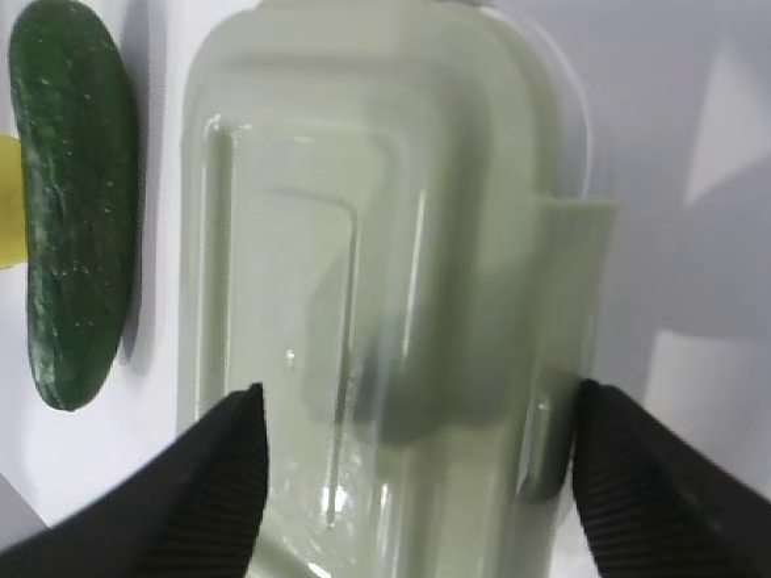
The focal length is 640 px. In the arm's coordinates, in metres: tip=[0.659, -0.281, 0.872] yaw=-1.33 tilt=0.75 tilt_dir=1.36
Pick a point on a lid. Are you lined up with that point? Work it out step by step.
Lid: at (384, 255)
Where the gripper would land if lowered straight down: (416, 426)
Gap right in the picture: about 0.000 m
Gap up in the picture: about 0.033 m
Picture right, in the arm's axes = (cos(yaw), sin(yaw)) = (cos(-1.33), sin(-1.33)) = (0.238, -0.971)
Picture up, in the arm's axes = (-sin(yaw), cos(yaw)) = (0.971, 0.238)
Move = gap right * picture right + gap up * picture up = 0.000 * (0.238, -0.971) + 0.033 * (0.971, 0.238) = (0.032, 0.008) m
Goal = tip + move = (0.659, -0.281) + (0.032, 0.008) = (0.691, -0.273) m
Distance to move = sqrt(0.032^2 + 0.008^2) = 0.033 m
Lined up (within 0.02 m)? 0.033 >= 0.02, so no
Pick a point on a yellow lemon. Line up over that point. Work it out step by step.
Yellow lemon: at (13, 233)
Where the gripper would land if lowered straight down: (416, 426)
Gap right in the picture: about -0.290 m
Gap up in the picture: about 0.031 m
Picture right, in the arm's axes = (cos(yaw), sin(yaw)) = (cos(-1.33), sin(-1.33)) = (0.238, -0.971)
Picture up, in the arm's axes = (-sin(yaw), cos(yaw)) = (0.971, 0.238)
Move = gap right * picture right + gap up * picture up = -0.290 * (0.238, -0.971) + 0.031 * (0.971, 0.238) = (-0.039, 0.289) m
Goal = tip + move = (0.659, -0.281) + (-0.039, 0.289) = (0.620, 0.008) m
Distance to move = sqrt((-0.039)^2 + 0.289^2) = 0.292 m
Lined up to begin with (within 0.02 m)? 0.292 >= 0.02, so no
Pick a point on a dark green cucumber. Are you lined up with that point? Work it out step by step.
Dark green cucumber: at (71, 86)
Where the gripper would land if lowered straight down: (416, 426)
Gap right in the picture: about -0.189 m
Gap up in the picture: about 0.089 m
Picture right, in the arm's axes = (cos(yaw), sin(yaw)) = (cos(-1.33), sin(-1.33)) = (0.238, -0.971)
Picture up, in the arm's axes = (-sin(yaw), cos(yaw)) = (0.971, 0.238)
Move = gap right * picture right + gap up * picture up = -0.189 * (0.238, -0.971) + 0.089 * (0.971, 0.238) = (0.041, 0.205) m
Goal = tip + move = (0.659, -0.281) + (0.041, 0.205) = (0.700, -0.076) m
Distance to move = sqrt(0.041^2 + 0.205^2) = 0.209 m
Lined up (within 0.02 m)? 0.209 >= 0.02, so no
